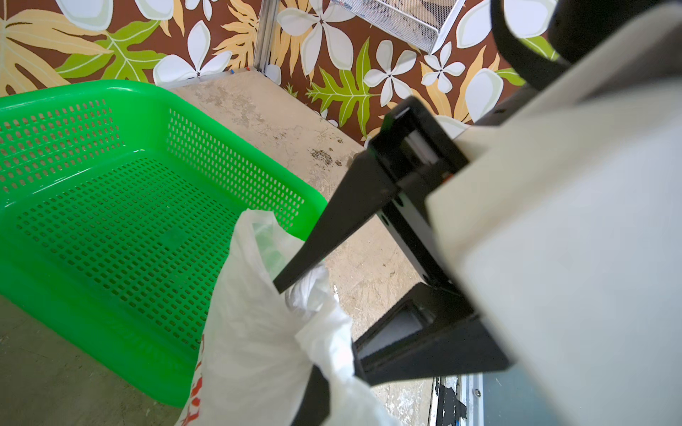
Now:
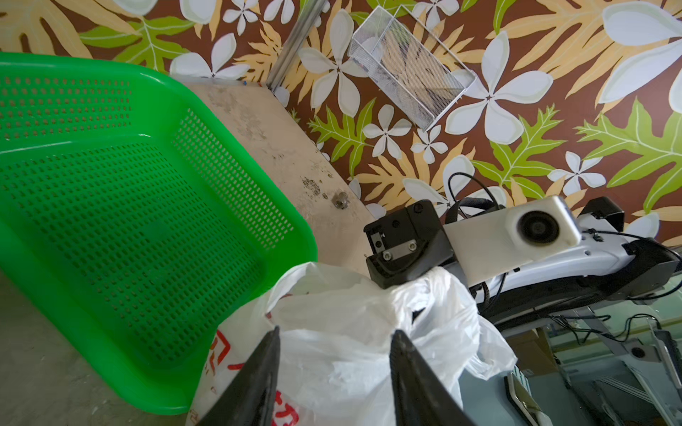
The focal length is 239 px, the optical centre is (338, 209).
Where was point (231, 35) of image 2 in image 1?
[201, 23]
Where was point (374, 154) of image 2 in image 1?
[383, 103]
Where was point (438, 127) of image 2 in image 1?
[448, 45]
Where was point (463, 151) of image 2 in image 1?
[484, 64]
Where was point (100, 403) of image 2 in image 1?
[156, 404]
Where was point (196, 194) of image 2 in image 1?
[204, 193]
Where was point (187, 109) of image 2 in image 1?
[170, 110]
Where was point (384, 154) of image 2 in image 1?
[393, 100]
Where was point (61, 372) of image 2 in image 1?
[115, 383]
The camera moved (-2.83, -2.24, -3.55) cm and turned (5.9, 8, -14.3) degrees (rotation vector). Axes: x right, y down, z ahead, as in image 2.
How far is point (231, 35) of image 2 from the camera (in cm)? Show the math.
Same point in image 1: (201, 23)
Lens distortion: small, but non-square pixels can throw off triangulation
Depth by eye ≈ 57.8 cm
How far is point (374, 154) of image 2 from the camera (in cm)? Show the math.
Same point in image 1: (383, 103)
Lens distortion: small, but non-square pixels can throw off triangulation
Depth by eye ≈ 76.5 cm
